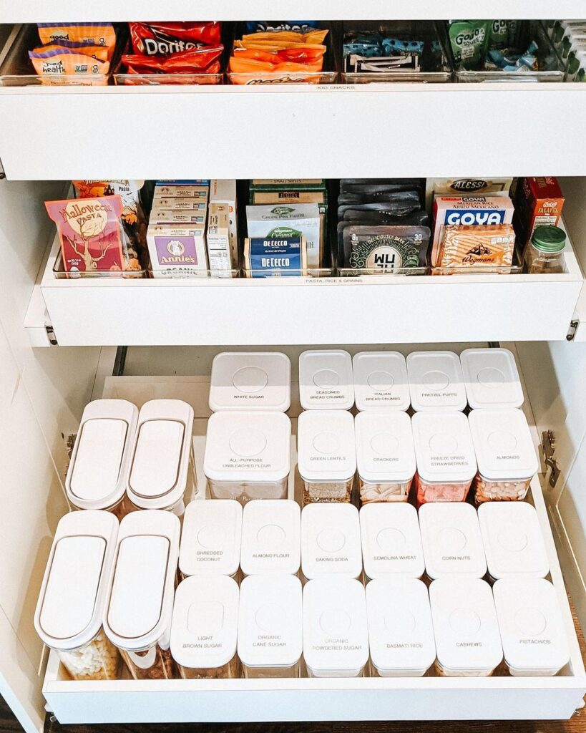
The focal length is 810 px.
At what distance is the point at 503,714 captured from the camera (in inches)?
55.9

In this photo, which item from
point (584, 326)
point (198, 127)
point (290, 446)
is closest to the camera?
point (198, 127)

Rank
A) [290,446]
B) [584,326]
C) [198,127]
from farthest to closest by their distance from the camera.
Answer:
1. [290,446]
2. [584,326]
3. [198,127]

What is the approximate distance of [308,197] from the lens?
1438 mm

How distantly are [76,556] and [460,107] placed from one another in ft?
3.21

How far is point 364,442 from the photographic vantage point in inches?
62.1

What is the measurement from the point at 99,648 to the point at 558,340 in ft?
3.36

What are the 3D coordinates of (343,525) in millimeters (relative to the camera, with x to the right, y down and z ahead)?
(95, 297, 1515)

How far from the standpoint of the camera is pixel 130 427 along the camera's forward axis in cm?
160

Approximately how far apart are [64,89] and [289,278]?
0.47 meters

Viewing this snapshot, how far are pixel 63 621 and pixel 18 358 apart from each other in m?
0.45

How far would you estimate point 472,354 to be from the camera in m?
1.72

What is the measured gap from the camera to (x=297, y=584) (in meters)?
1.44

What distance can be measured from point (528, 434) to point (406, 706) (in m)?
0.56

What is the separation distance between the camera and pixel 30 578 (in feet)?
4.83

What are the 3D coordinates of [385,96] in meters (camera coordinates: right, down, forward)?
(0.13, -0.39, 1.17)

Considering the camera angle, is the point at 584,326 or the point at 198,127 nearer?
the point at 198,127

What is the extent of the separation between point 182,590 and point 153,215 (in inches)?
26.1

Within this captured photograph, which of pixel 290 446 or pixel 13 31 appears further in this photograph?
pixel 290 446

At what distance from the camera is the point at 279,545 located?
1.49 metres

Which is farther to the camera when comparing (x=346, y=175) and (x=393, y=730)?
(x=393, y=730)

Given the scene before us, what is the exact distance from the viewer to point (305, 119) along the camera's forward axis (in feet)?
3.94

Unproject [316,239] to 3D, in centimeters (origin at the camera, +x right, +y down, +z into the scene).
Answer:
(4, -23, 144)
